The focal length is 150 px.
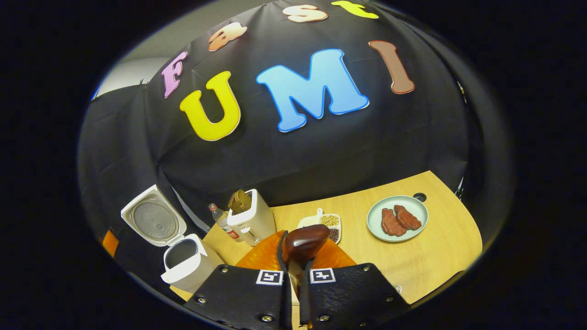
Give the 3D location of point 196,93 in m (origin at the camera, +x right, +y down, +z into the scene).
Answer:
(-0.456, -0.390, 0.477)

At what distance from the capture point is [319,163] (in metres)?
0.542

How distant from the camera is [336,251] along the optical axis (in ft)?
0.308

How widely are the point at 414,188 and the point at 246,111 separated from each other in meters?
0.709

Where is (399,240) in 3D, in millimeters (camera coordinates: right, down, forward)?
(263, 207, 261)

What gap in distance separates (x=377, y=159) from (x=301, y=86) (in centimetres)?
41.2

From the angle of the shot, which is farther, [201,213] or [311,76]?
[201,213]

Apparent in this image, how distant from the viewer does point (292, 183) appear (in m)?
0.596

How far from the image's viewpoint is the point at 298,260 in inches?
3.26

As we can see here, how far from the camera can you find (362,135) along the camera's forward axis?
475 millimetres

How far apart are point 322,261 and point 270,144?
0.503 metres

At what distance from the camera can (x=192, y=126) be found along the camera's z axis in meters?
0.549

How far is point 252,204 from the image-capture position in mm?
453

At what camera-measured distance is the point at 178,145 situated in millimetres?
596

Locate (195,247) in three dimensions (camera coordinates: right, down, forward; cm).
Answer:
(-29.9, 26.7, 29.9)

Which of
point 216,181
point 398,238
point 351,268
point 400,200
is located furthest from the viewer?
point 216,181

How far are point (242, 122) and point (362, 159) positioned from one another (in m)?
0.482

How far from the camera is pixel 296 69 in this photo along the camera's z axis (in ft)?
1.341

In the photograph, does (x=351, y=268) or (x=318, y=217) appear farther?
(x=318, y=217)

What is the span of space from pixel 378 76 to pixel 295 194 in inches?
25.13

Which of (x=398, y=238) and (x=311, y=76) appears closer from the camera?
(x=398, y=238)

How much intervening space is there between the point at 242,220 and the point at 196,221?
0.674m

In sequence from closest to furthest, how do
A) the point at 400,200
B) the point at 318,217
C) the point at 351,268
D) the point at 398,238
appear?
the point at 351,268, the point at 398,238, the point at 400,200, the point at 318,217
